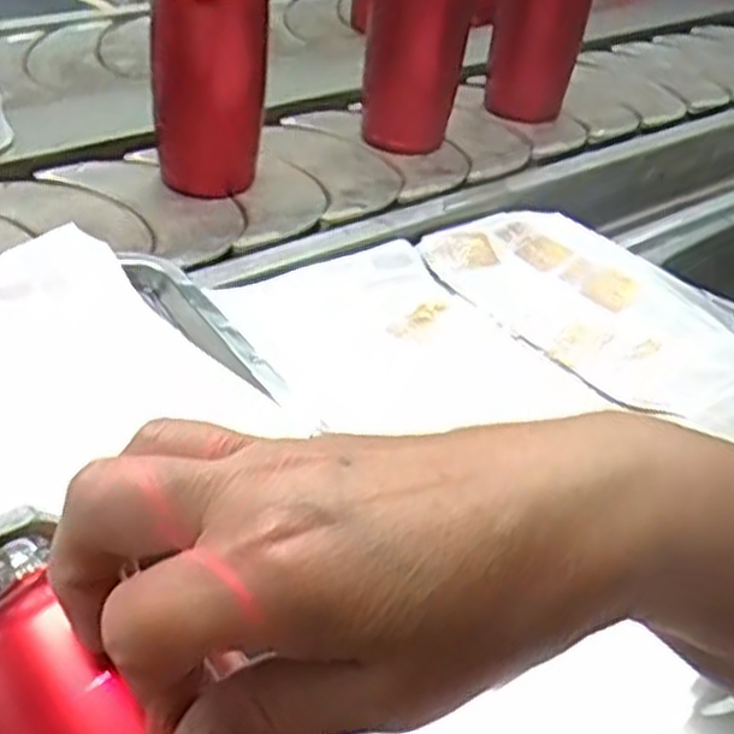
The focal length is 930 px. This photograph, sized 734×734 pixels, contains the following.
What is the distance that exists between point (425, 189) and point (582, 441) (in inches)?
22.58

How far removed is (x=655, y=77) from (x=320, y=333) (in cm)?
76.6

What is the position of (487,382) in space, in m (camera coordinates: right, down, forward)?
(0.082, 0.010, 0.632)

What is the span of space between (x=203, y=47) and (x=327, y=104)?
255 millimetres

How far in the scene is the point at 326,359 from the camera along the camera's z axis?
0.626 meters

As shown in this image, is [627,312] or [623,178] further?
[623,178]

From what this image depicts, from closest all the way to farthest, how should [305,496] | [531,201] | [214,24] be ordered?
[305,496] → [214,24] → [531,201]

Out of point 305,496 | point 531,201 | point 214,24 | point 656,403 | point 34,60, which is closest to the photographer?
point 305,496

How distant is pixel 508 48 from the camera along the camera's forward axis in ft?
3.051

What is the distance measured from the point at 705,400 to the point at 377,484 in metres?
0.410

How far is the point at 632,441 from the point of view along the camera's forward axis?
0.705 feet

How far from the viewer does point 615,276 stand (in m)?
0.691

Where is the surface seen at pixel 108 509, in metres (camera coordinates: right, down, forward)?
(-0.060, 0.033, 0.215)

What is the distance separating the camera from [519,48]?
916 millimetres

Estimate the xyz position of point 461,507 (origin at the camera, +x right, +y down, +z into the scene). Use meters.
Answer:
(0.020, 0.030, 0.198)

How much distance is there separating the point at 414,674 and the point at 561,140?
77.0cm

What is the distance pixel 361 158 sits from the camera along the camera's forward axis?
2.725 feet

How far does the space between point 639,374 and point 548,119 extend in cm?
41.2

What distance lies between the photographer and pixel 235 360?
0.495 meters

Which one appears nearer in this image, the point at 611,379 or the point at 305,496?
the point at 305,496

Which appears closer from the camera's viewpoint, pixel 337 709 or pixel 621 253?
pixel 337 709

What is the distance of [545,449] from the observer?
0.212 metres

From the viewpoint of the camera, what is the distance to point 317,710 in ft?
0.680
